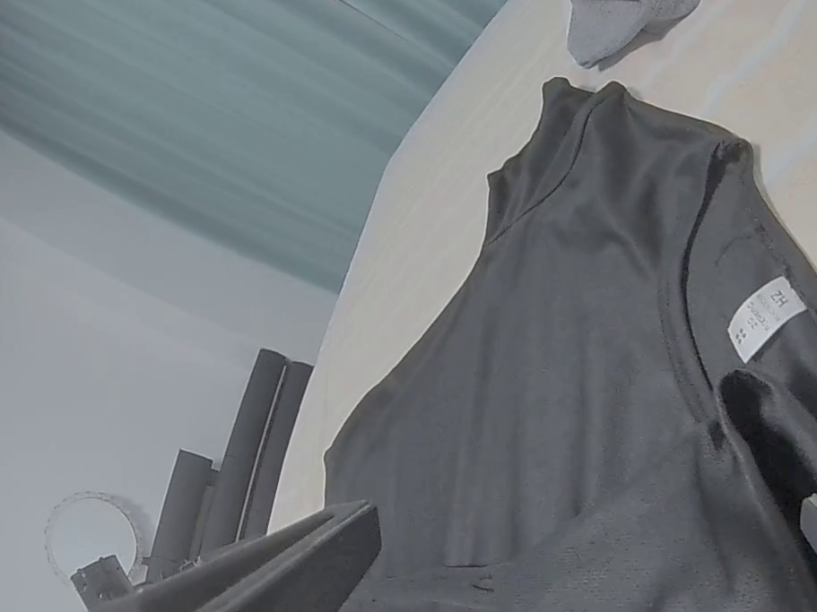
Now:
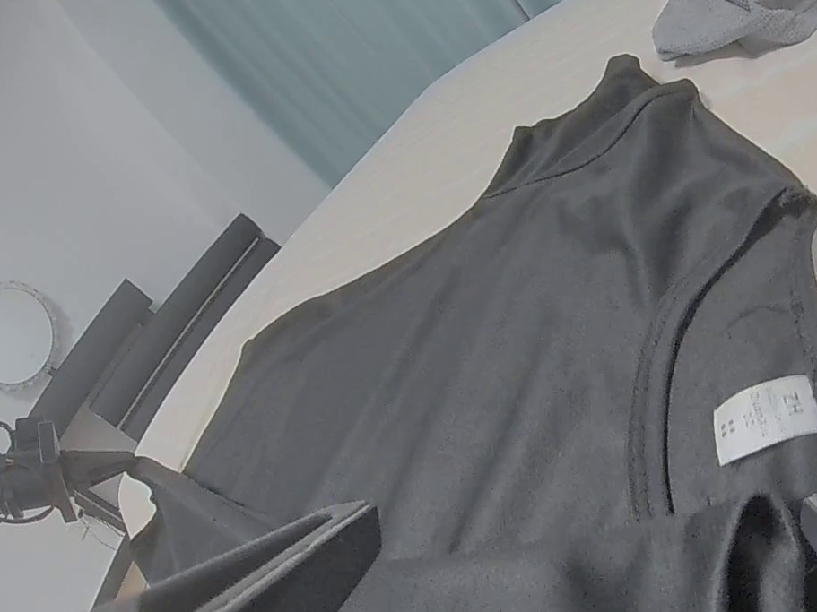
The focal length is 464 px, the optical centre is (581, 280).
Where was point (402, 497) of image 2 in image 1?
[522, 501]
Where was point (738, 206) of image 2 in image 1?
[690, 170]
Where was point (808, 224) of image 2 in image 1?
[747, 163]
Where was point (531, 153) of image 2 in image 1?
[510, 192]
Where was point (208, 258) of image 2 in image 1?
[248, 400]
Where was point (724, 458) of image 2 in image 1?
[745, 357]
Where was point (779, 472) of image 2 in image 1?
[787, 348]
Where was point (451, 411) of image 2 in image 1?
[534, 419]
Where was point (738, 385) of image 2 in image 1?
[737, 303]
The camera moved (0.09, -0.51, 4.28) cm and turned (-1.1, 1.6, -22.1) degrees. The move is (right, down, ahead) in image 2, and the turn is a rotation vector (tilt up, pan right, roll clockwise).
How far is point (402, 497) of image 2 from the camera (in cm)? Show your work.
Same point in image 1: (522, 501)
Lens distortion: too large to triangulate
Depth by eye ≈ 18.2 cm
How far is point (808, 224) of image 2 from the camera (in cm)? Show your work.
Same point in image 1: (747, 163)
Lens distortion: too large to triangulate
Depth by eye ≈ 16.2 cm
